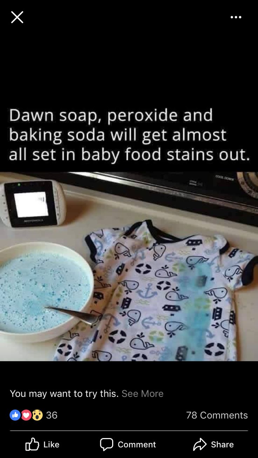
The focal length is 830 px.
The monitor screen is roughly 0.05 meters across.
